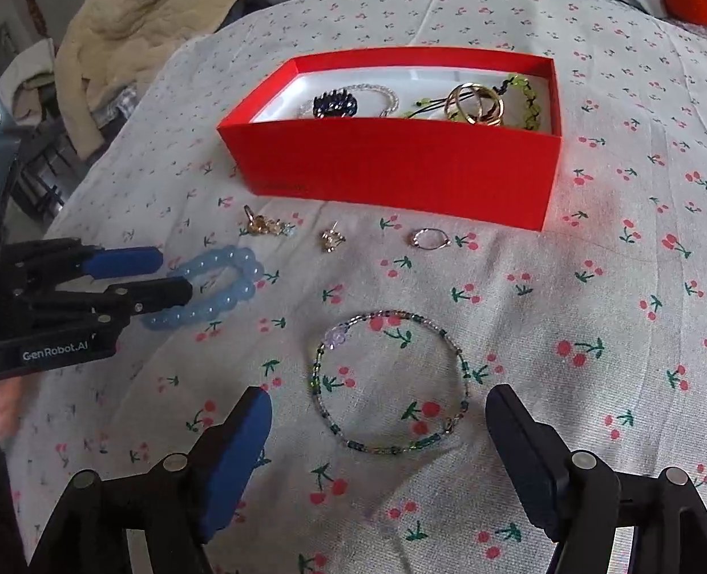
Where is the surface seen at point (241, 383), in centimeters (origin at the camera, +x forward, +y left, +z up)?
(14.3, 4.9, -4.1)

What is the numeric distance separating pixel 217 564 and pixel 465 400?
113 millimetres

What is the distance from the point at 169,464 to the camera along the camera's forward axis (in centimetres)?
7.0

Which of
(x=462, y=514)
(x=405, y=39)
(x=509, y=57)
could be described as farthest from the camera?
(x=405, y=39)

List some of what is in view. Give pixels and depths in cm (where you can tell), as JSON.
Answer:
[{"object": "red box", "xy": [395, 166], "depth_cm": 15.8}, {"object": "beige blanket", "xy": [149, 5]}, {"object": "thin green bead bracelet", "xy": [391, 382]}, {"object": "silver ring", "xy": [430, 238]}, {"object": "small gold stud", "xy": [331, 238], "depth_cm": 18.1}]

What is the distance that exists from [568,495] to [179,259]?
0.741 feet

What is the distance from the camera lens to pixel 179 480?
0.065 m

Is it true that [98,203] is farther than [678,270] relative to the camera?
Yes

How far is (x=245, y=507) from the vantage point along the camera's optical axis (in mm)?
109

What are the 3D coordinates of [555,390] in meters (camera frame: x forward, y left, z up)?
(0.109, -0.073, -0.038)

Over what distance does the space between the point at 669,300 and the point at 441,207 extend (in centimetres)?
12.0

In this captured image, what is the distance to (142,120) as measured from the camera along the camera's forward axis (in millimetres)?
517

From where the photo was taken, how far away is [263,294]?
6.79 inches

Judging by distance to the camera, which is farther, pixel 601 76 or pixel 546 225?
pixel 601 76

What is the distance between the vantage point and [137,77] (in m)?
0.662

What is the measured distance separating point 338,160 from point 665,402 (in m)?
0.183

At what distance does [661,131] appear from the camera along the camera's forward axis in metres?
0.156

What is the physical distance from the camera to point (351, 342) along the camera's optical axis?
0.144 metres
